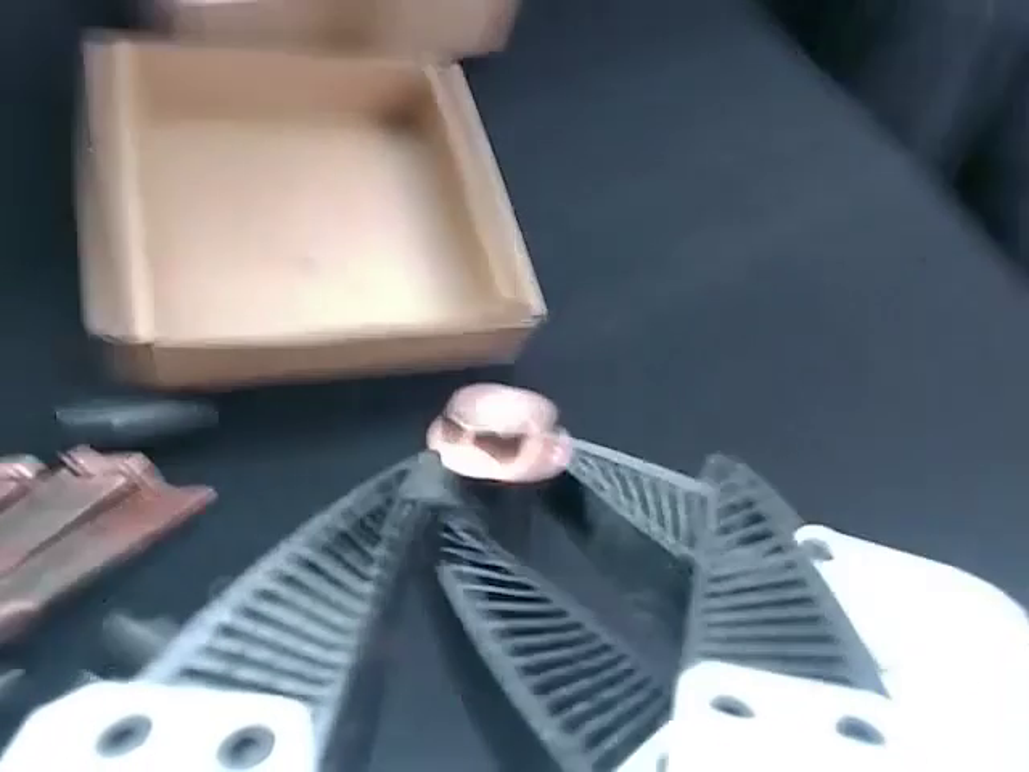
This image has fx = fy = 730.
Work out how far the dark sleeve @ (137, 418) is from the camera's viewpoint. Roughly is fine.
That's 25 centimeters.
